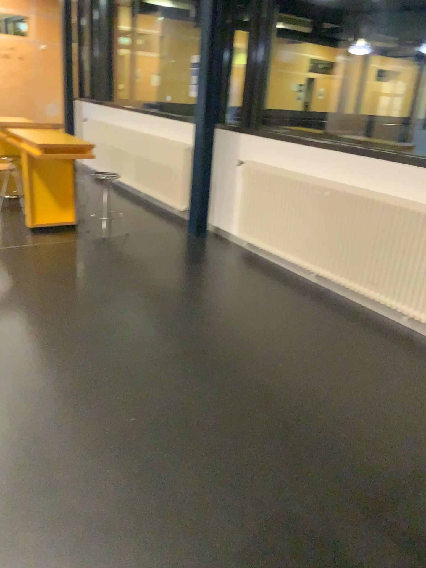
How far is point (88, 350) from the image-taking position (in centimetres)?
267

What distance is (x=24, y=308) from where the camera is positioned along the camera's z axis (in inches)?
121

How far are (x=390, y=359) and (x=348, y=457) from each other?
1.00 meters

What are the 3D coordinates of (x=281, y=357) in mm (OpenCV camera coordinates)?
(413, 471, 2797)

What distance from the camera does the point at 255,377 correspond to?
258 centimetres

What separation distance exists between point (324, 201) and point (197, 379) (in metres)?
1.94

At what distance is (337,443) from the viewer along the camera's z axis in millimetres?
2133

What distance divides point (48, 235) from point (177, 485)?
3311 mm

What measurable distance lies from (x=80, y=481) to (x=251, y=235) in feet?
10.4

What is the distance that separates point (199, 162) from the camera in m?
4.72

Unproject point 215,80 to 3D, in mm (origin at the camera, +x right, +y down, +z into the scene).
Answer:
(30, -1913, 4562)

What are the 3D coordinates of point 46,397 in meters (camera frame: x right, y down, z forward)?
(-0.79, 0.57, 2.25)

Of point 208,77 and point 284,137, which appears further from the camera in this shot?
point 208,77

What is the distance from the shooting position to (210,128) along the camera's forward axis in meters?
4.64

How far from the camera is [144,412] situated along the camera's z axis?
2211 millimetres

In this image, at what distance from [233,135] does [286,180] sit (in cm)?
102

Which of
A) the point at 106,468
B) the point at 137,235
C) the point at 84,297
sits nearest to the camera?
the point at 106,468

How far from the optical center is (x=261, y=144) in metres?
4.45

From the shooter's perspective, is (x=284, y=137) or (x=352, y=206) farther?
(x=284, y=137)

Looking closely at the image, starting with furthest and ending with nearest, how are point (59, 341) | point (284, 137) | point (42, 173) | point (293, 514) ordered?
1. point (42, 173)
2. point (284, 137)
3. point (59, 341)
4. point (293, 514)

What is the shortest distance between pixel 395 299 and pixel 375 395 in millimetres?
1020

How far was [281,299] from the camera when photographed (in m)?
3.58

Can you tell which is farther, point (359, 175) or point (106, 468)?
point (359, 175)
